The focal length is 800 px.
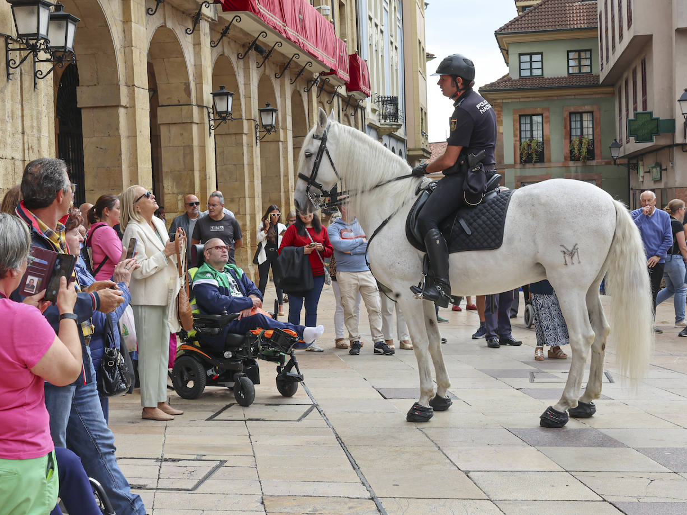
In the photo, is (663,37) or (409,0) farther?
(409,0)

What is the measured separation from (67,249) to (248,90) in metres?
17.0

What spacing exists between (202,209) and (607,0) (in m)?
28.4

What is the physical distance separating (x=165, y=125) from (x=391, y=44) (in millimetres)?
29223

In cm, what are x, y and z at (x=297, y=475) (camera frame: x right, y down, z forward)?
(-27, 131, 480)

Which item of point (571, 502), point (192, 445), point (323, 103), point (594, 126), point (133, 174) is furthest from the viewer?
point (594, 126)

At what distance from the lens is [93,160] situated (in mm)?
13210

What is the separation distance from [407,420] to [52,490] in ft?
12.6

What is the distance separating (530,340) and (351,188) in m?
5.39

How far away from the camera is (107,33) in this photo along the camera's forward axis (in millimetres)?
12700

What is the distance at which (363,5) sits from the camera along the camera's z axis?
3462 centimetres

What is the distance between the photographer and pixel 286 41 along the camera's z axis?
2015 centimetres

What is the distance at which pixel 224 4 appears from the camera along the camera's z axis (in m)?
16.4

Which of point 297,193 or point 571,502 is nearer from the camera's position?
point 571,502

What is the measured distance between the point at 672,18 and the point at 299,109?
1341 cm

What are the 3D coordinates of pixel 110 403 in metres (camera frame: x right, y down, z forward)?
(-2.09, 1.31, 7.19)

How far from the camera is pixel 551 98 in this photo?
45.1 meters

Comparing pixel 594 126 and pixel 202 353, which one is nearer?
pixel 202 353

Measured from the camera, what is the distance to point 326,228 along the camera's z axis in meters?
11.1

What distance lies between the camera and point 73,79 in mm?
16777

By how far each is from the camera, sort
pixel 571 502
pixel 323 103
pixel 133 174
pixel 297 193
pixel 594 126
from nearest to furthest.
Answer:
pixel 571 502
pixel 297 193
pixel 133 174
pixel 323 103
pixel 594 126

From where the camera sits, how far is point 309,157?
6791mm

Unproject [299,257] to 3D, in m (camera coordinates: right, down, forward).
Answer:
(-0.57, 0.00, 10.41)
